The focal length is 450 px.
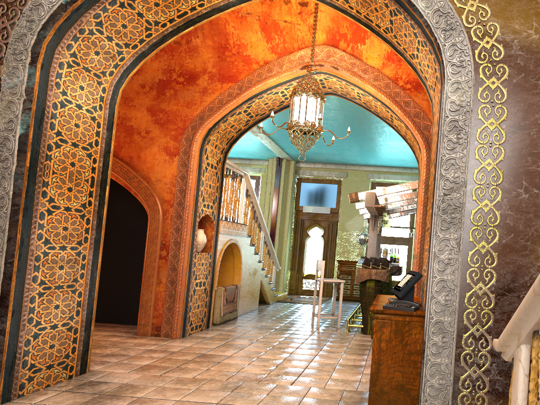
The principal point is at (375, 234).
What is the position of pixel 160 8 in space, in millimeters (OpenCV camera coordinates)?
(-2271, -2321, 4603)

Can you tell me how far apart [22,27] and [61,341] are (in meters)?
2.95

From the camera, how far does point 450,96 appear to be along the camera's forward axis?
3.69 metres

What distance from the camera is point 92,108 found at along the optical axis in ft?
15.4

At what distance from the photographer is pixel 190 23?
5.03 m

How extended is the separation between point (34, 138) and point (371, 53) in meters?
4.61

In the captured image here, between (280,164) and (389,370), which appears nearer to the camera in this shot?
(389,370)

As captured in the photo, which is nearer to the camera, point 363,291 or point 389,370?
point 389,370

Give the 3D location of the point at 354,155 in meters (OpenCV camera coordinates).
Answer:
(-0.76, -2.38, 13.44)

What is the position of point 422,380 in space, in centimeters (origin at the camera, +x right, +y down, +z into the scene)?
(38, 119, 368)

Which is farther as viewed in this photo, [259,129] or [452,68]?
[259,129]

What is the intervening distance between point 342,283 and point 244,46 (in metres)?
4.63

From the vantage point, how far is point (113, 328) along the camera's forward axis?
7.51 meters

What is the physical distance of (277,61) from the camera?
7.07 metres

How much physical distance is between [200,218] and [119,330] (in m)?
2.23

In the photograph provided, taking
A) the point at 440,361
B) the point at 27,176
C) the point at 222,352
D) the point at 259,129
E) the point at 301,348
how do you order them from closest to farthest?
1. the point at 440,361
2. the point at 27,176
3. the point at 222,352
4. the point at 301,348
5. the point at 259,129

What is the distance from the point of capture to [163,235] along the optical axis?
23.4ft

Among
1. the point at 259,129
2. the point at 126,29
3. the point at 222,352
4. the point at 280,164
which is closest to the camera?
the point at 126,29

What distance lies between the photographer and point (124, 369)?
514 cm

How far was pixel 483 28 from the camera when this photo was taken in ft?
12.5

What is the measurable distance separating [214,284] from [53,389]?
3.95m

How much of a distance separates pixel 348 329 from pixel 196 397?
14.4 ft

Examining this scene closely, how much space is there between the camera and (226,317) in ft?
28.8
